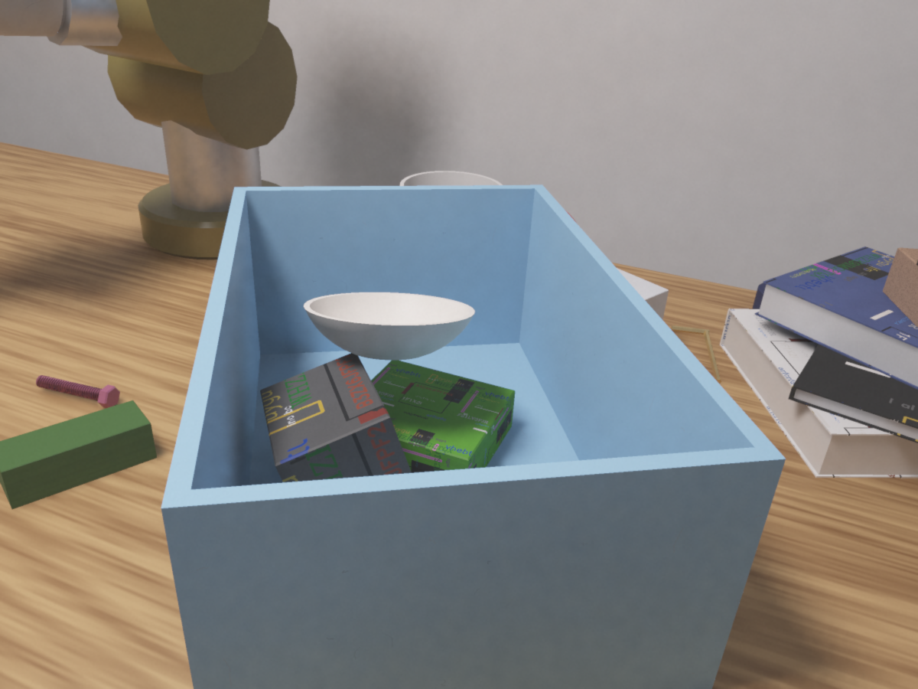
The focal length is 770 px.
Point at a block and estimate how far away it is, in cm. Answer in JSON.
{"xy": [74, 452], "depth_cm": 39.7}
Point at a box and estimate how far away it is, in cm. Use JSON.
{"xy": [331, 425], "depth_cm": 34.7}
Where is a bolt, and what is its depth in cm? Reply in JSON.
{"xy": [81, 390], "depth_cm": 47.1}
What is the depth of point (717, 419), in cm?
28.7
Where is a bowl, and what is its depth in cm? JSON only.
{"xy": [389, 312], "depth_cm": 44.5}
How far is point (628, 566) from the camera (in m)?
0.270
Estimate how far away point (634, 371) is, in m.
0.360
